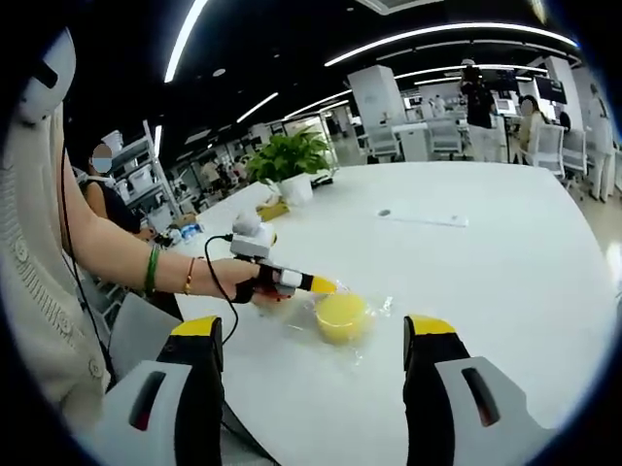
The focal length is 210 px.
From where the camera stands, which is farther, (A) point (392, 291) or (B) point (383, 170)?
(B) point (383, 170)

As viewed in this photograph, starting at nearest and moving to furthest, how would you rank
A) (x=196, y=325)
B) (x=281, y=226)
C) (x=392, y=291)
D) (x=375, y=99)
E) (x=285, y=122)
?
1. (x=196, y=325)
2. (x=392, y=291)
3. (x=281, y=226)
4. (x=375, y=99)
5. (x=285, y=122)

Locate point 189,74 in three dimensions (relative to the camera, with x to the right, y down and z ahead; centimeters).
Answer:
(-192.1, -242.4, 205.2)

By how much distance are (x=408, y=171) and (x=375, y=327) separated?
0.800 m

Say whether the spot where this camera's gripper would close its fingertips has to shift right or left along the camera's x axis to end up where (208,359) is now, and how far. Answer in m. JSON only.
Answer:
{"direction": "left", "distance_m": 0.054}

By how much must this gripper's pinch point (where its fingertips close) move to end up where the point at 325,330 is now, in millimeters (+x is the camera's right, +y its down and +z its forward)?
(8, 96, 153)

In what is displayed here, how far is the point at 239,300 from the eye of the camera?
0.301 meters

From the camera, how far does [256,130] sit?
17.628 ft

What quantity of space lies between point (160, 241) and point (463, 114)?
21.116 ft

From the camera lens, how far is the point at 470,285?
26.1cm

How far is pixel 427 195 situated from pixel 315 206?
1.419 feet

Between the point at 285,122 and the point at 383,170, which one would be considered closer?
the point at 383,170

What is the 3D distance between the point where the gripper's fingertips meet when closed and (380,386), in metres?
0.172

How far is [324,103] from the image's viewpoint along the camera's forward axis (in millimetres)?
5011

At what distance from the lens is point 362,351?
9.79 inches

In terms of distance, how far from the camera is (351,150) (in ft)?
16.250

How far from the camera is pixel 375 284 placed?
0.358 meters

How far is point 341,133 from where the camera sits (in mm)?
5198

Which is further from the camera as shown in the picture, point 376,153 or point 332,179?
point 376,153

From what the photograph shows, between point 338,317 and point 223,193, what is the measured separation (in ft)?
19.119

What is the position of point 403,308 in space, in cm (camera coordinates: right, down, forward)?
(14.6, 12.6, 28.9)

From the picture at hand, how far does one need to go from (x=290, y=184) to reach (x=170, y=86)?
3.264 m

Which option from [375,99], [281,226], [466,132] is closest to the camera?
[281,226]

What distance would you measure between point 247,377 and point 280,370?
0.197ft

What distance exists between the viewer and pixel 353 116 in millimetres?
4919

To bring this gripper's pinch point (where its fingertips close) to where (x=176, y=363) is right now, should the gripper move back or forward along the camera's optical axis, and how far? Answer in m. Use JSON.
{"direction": "back", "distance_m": 0.071}

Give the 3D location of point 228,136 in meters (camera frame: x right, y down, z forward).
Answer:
(-2.446, -2.736, 5.211)
